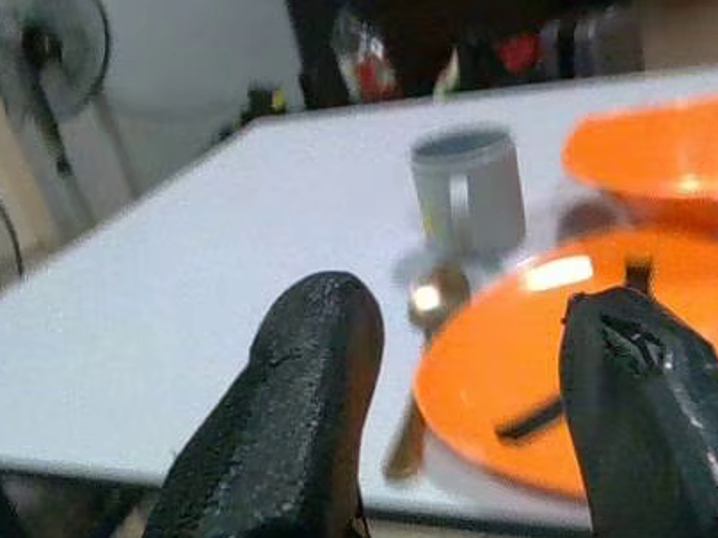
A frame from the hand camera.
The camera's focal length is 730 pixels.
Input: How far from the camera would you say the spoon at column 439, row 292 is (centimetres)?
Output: Around 46.0 cm.
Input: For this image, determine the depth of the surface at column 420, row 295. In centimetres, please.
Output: Around 46.2 cm.
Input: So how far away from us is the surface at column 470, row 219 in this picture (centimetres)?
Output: Around 49.2 cm.
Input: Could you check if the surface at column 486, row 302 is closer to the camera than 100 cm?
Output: Yes.
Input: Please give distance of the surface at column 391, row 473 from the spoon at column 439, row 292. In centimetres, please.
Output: Around 14.2 cm.
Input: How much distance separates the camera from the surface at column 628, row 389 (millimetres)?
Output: Around 73 mm.
